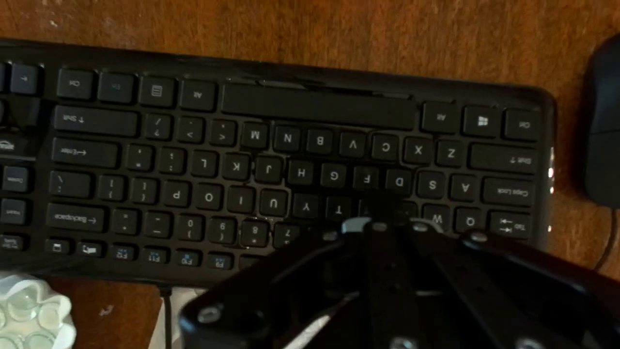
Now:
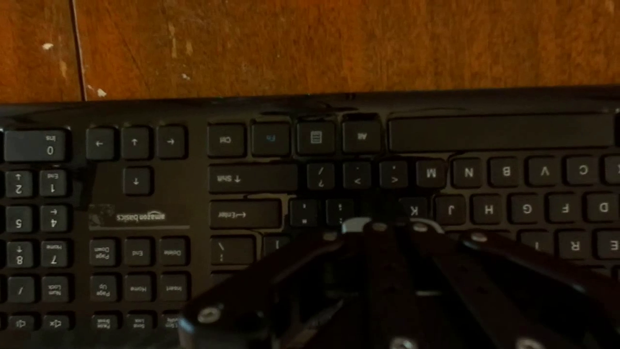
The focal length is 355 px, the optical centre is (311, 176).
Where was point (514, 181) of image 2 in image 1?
[324, 150]
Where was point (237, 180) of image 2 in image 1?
[81, 121]
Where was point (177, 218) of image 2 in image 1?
[24, 150]
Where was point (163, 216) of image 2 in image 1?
[12, 146]
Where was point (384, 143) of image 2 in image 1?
[217, 103]
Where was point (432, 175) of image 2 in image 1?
[255, 137]
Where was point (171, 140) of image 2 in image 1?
[25, 78]
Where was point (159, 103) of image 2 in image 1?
[20, 43]
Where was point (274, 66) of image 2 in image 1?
[135, 24]
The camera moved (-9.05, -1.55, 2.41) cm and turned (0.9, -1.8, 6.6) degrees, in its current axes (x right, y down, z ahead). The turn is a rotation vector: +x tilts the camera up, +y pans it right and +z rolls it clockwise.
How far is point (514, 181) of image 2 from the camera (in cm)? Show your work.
Match in image 1: (324, 150)
Lens distortion: small
Corrected for the turn = (324, 150) rotated by (-0.9, 1.8, -6.6) degrees = (332, 154)
Shift in x = 332 − 514 = -182 px
Pixels from centre = 332 − 311 = 21 px
Depth = (focal length × move right − pixels from centre × move ahead) / shift = (355 × (-9.05) − 21 × 2.41) / (-182) = (-3212.75 − 50.61) / (-182) = -3263.36 / (-182) = 17.9 cm
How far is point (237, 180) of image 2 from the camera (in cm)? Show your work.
Match in image 1: (81, 121)
Lens distortion: small
Corrected for the turn = (81, 121) rotated by (-0.9, 1.8, -6.6) degrees = (93, 153)
Shift in x = 93 − 237 = -144 px
Pixels from centre = 93 − 311 = -218 px
Depth = (focal length × move right − pixels from centre × move ahead) / shift = (355 × (-9.05) − (-218) × 2.41) / (-144) = (-3212.75 − (-525.38)) / (-144) = -2687.37 / (-144) = 18.7 cm
